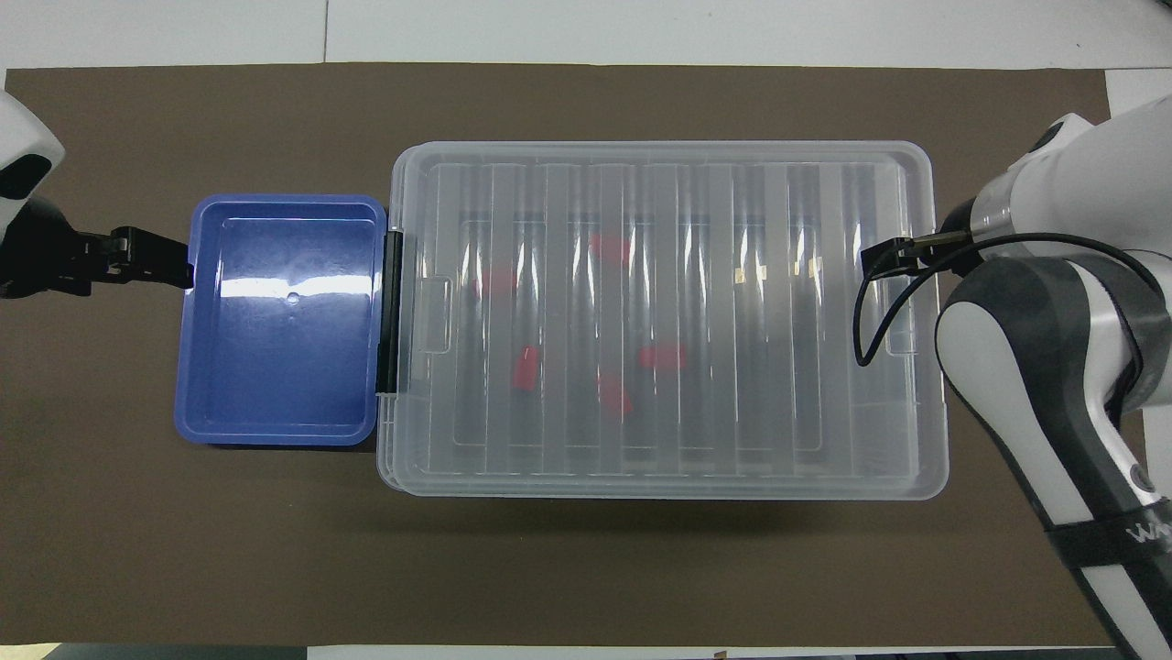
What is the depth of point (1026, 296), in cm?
34.4
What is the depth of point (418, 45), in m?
0.910
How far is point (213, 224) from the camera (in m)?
0.859
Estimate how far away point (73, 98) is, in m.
0.910
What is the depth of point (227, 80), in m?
0.903
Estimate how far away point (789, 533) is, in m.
0.830
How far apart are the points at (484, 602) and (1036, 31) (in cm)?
111.8
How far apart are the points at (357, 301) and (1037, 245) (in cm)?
75.1
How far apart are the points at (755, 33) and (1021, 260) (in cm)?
67.6
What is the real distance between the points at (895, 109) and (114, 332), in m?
1.126
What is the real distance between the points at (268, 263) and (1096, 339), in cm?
89.0
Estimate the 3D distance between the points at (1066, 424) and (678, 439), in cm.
37.6
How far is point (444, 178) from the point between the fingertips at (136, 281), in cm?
31.0
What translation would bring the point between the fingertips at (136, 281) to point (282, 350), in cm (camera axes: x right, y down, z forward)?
-2.0, 7.0, 30.3
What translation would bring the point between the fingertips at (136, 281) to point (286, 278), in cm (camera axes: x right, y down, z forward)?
-2.0, -2.9, 31.2
